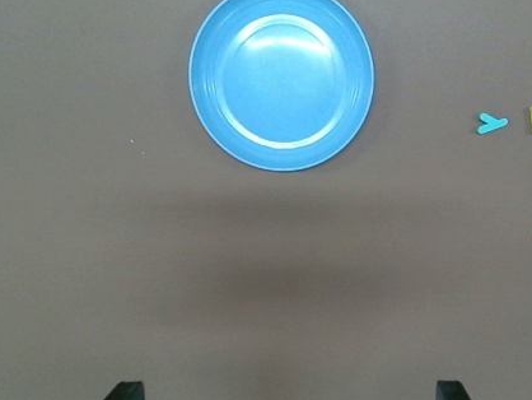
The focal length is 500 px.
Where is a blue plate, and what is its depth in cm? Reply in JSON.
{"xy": [281, 63], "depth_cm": 54.0}
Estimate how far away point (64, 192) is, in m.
0.578
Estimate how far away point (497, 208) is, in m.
0.593
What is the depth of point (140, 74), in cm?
54.7
